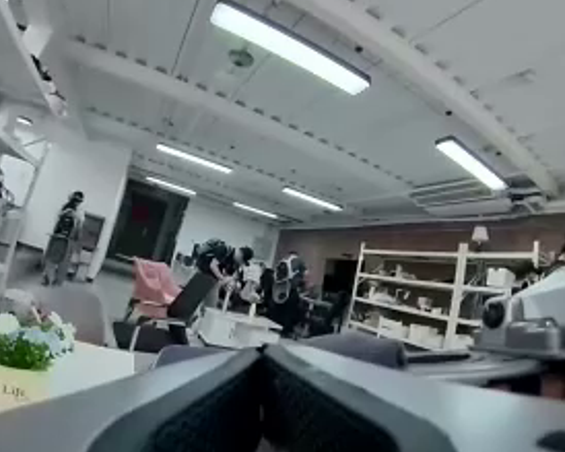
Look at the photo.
- depth reading for point (124,5): 2.09 metres
- Euclidean distance point (452,89) to point (481,67): 0.29 metres
- point (244,85) depth: 3.12 metres
